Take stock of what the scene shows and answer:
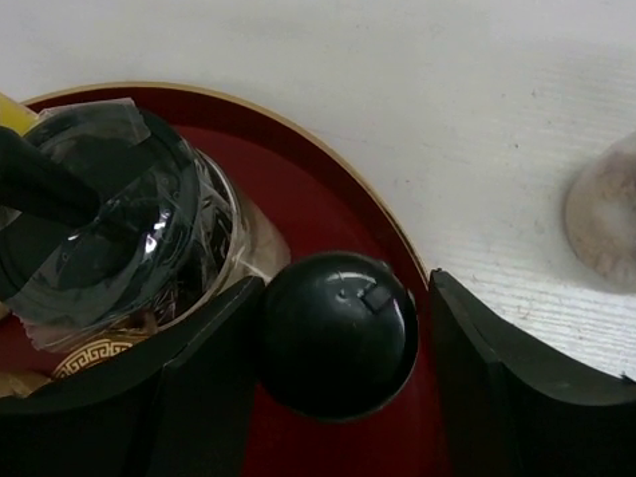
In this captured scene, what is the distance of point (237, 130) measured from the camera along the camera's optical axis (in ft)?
0.834

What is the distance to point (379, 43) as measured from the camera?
0.265 metres

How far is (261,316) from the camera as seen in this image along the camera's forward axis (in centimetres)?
13.1

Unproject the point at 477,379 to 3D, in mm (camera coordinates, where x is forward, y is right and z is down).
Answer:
(84, 26, 23)

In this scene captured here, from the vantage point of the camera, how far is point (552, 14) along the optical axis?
0.254m

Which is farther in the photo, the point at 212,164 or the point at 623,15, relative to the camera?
the point at 623,15

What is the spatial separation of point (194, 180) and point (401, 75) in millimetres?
156

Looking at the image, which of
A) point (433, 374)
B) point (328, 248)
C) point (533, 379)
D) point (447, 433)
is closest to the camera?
point (533, 379)

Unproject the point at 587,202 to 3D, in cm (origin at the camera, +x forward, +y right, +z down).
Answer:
(21.1, 11.3, -1.5)

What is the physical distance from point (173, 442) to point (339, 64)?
0.727 feet

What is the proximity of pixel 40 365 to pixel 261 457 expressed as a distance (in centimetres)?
11.0

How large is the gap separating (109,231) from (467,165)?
166 mm

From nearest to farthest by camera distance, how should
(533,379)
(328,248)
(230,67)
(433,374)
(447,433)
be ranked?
(533,379) < (447,433) < (433,374) < (328,248) < (230,67)

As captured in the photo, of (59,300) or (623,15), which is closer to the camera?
(59,300)

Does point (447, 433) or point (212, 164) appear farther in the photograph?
point (212, 164)

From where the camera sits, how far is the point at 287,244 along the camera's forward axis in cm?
23.9

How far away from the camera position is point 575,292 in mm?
222

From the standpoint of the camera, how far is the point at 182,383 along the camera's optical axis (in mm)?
86

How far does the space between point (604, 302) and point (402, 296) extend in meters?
0.137

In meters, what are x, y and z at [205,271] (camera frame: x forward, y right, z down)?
(0.145, -0.030, 0.009)

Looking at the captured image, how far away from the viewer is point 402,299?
0.423 feet

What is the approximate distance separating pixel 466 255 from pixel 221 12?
18.3cm

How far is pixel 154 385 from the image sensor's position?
0.078 meters
